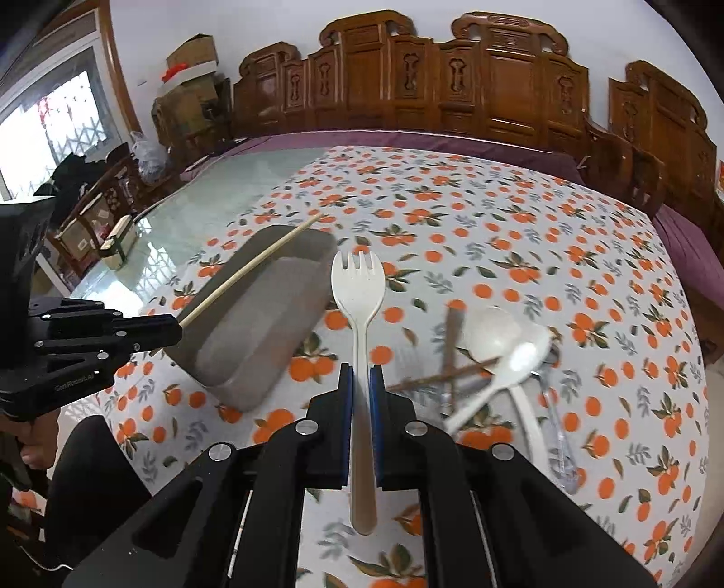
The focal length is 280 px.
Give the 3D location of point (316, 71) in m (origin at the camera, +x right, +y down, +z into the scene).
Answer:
(-0.240, -1.291, 1.125)

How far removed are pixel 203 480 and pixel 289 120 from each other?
5.941ft

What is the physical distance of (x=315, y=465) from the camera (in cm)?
6.8

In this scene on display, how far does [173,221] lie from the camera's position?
583 mm

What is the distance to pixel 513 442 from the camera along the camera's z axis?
18.4cm

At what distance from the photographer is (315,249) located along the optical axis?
340 millimetres

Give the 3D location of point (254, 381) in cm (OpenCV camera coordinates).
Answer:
(-9.2, 6.6, 22.3)

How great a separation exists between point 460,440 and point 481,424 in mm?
23

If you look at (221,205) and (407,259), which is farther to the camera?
(221,205)

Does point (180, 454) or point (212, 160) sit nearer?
point (180, 454)

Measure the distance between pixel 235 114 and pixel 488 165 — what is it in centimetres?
190.4

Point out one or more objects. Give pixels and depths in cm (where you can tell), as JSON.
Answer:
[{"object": "white plastic fork", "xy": [359, 289], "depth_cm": 15.5}, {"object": "grey tray", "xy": [257, 334]}, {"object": "small lidded box", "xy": [120, 235]}, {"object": "clear utensil", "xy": [559, 434]}]

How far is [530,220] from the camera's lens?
368 millimetres

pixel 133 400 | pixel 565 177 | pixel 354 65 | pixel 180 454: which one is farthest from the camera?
pixel 354 65

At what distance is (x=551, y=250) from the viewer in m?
0.319

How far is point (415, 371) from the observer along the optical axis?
0.798 ft

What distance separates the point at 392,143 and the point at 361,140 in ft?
0.496

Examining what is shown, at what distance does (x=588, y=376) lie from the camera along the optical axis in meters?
0.201
